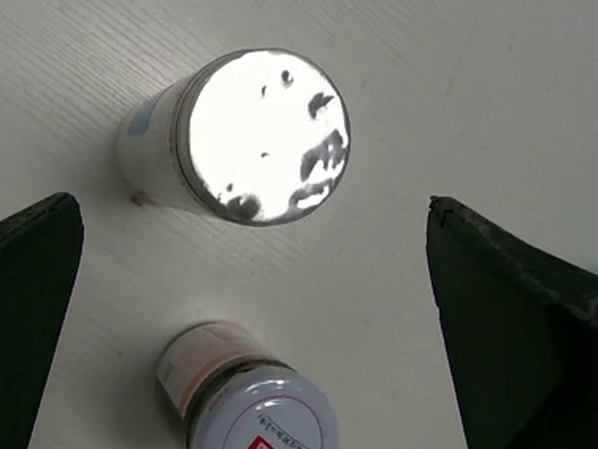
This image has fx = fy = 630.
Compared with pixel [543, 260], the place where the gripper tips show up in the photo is higher.
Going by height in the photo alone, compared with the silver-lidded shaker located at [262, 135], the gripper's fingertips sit lower.
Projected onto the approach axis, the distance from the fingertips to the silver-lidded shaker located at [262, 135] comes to 0.045 metres.
